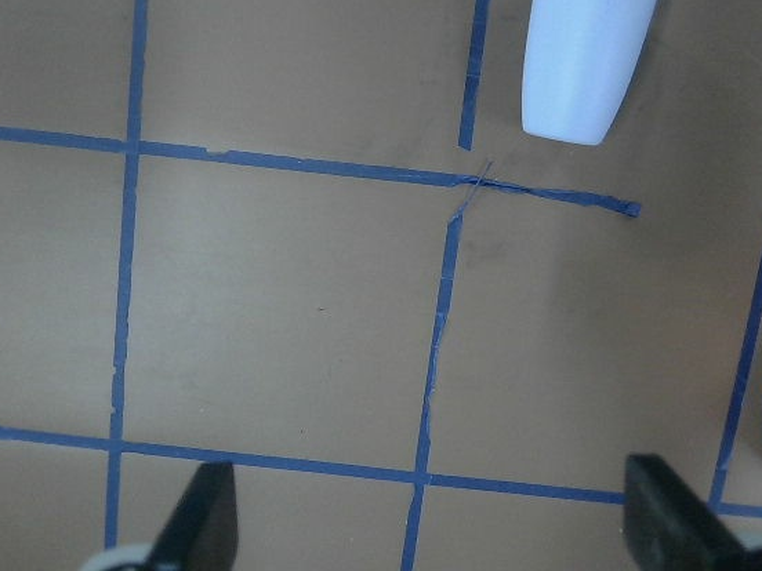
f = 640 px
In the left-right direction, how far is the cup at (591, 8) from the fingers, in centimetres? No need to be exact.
Roughly 12 cm to the right.
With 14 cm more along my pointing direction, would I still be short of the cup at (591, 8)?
Yes
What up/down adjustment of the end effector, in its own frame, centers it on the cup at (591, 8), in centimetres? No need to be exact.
Move 18 cm up.
